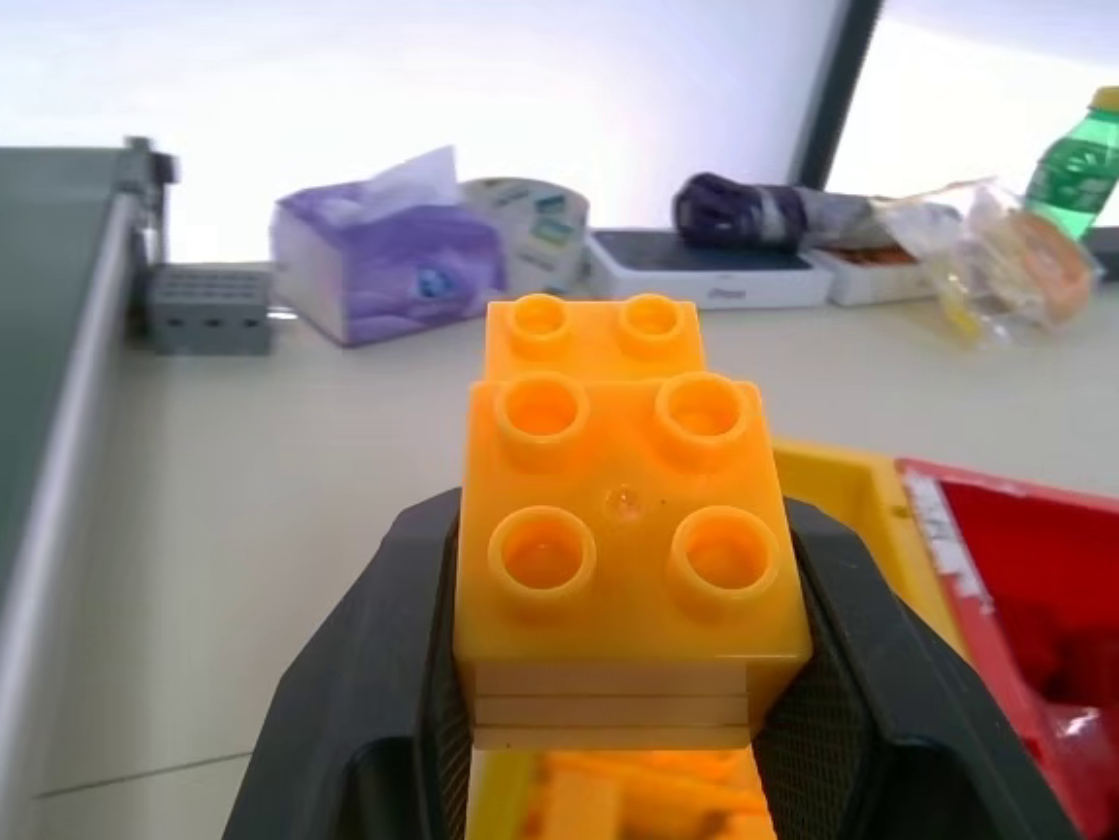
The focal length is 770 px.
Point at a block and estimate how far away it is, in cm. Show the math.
Pixel: (638, 337)
Opposite edges: (486, 337), (700, 337)
Apparent size = 700 - 486 = 214 px
Actual size ≈ 2.8 cm
Depth = focal length × actual size / apparent size = 770 × 2.8 / 214 = 10.1 cm
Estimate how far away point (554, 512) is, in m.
0.072
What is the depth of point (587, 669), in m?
0.070
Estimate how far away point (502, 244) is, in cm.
48.6
